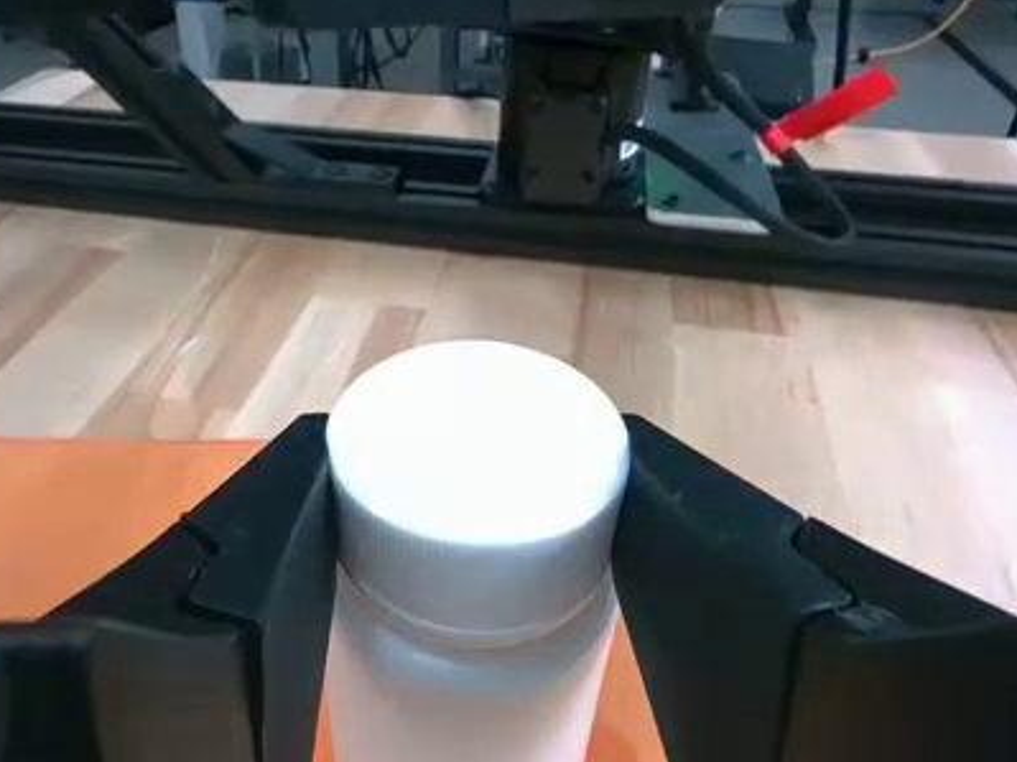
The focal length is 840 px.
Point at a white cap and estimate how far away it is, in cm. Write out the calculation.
Location: (477, 434)
Opposite edges: (477, 342), (477, 643)
Apparent size = 643 − 342 = 301 px
Real size ≈ 3.8 cm
Distance = focal length × real size ÷ apparent size = 840 × 3.8 ÷ 301 = 10.6 cm
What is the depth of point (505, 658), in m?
0.097
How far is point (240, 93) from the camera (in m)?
0.506
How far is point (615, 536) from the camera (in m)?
0.099
